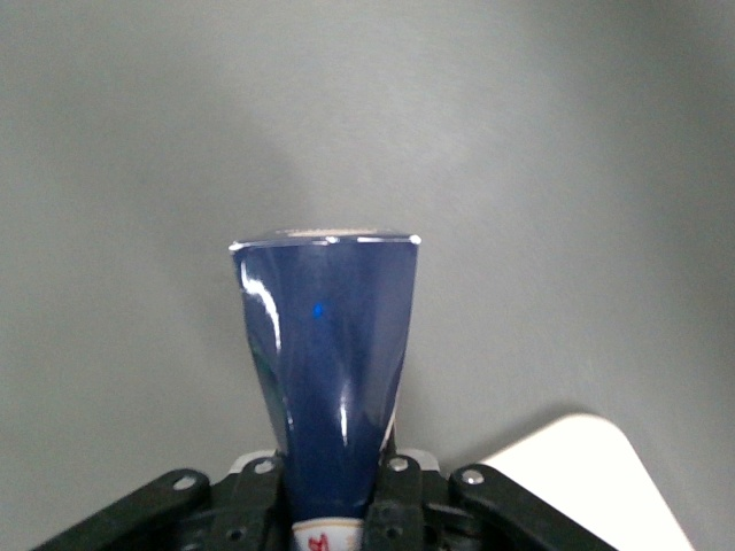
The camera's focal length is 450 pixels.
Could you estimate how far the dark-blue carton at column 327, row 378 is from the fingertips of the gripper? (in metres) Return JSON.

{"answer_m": 0.055}

